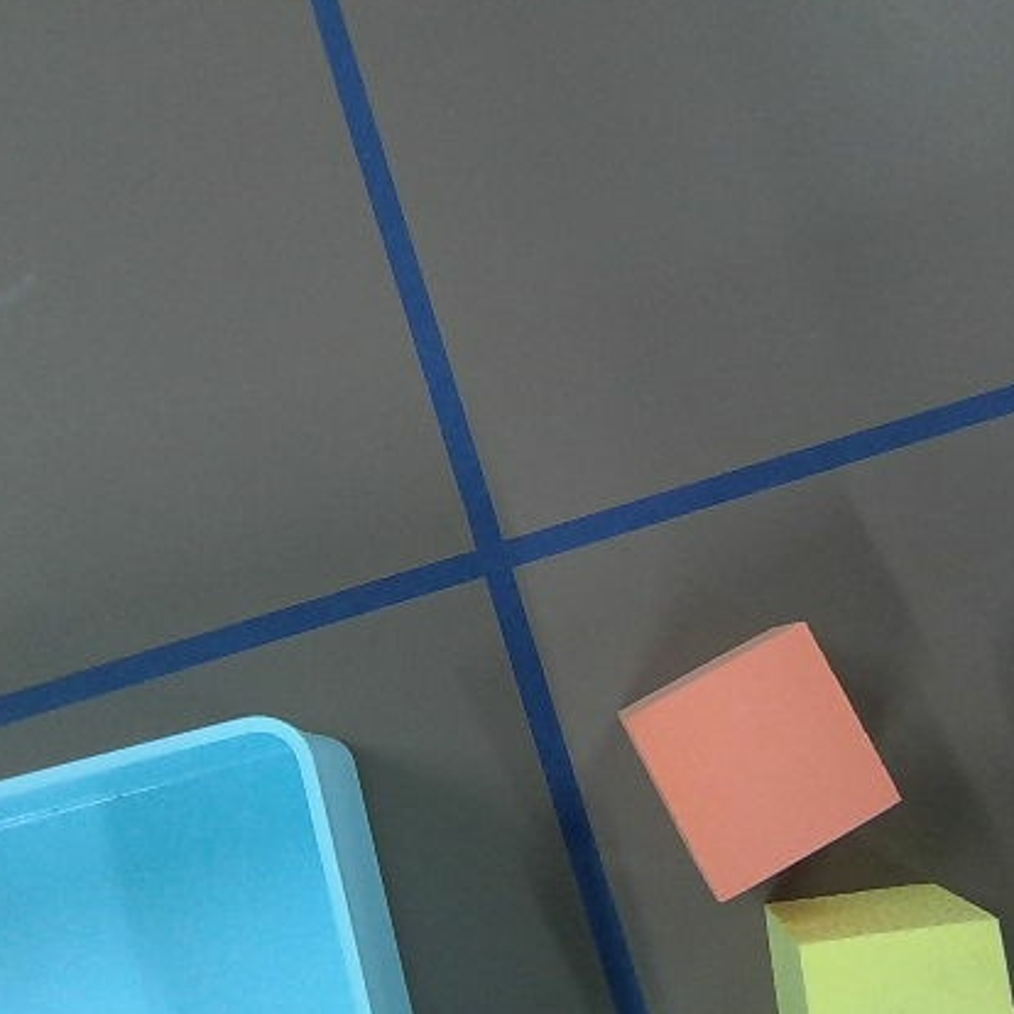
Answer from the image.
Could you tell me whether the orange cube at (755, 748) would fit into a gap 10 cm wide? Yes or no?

yes

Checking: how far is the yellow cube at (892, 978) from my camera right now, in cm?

32.7

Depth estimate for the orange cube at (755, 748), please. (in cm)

33.7

